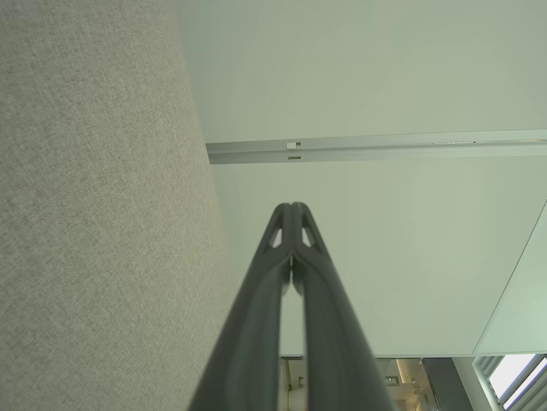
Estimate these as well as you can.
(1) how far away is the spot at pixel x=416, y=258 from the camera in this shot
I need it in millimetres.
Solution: 816
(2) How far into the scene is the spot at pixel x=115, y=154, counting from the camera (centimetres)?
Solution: 20.2
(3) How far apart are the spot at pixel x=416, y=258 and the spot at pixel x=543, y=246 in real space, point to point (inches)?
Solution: 14.3
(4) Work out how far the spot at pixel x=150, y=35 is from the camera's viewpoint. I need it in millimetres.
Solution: 251
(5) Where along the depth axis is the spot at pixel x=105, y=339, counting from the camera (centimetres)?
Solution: 19.0
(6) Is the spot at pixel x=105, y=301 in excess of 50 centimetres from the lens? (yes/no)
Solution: no
